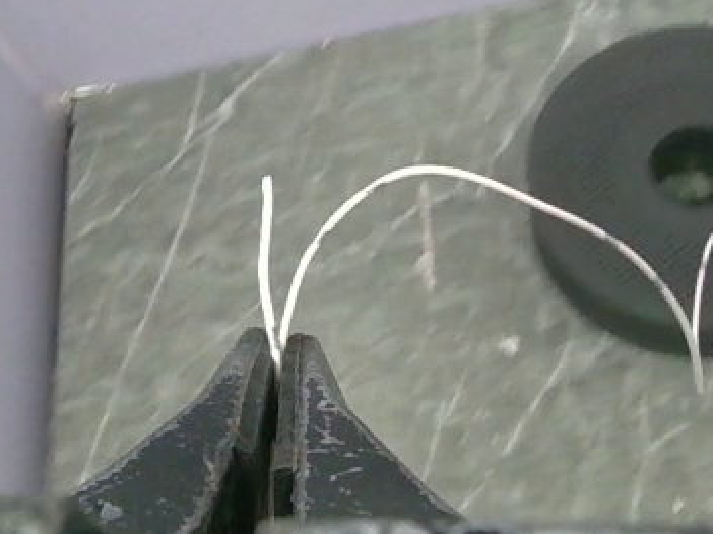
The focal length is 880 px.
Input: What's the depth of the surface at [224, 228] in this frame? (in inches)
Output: I'd say 25.7 inches.
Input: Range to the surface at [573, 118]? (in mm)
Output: Around 550 millimeters.
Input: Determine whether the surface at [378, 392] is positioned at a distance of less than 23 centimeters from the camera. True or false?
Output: False.
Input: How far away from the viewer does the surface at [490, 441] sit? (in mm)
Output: About 555 millimeters.
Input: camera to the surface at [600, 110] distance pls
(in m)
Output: The camera is 0.549 meters from the surface at [600, 110].
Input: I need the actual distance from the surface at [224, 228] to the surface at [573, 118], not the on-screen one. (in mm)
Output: About 264 millimeters apart.
